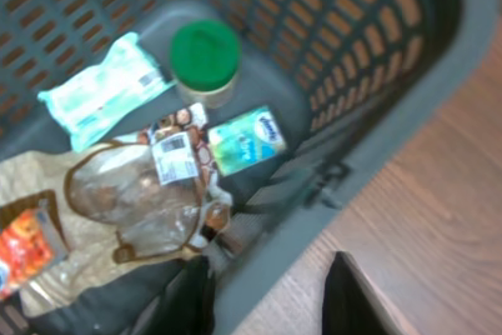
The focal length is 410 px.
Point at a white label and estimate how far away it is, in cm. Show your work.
Pixel: (174, 156)
Edges: (168, 137), (180, 179)
Size in pixels = √((180 - 168)² + (179 - 137)²) = 44 px
Actual size ≈ 4.6 cm
Distance = focal length · actual size / size in pixels = 410 · 4.6 / 44 = 42.9 cm
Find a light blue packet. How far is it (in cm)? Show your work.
Pixel: (121, 83)
Edges: (59, 123), (153, 58)
Size in pixels = √((153 - 59)² + (123 - 58)²) = 114 px
Actual size ≈ 11.8 cm
Distance = focal length · actual size / size in pixels = 410 · 11.8 / 114 = 42.4 cm
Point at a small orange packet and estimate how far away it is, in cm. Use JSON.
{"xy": [26, 248], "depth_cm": 35.6}
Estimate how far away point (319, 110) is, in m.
0.426
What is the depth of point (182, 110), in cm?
43.4
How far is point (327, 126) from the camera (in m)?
0.362
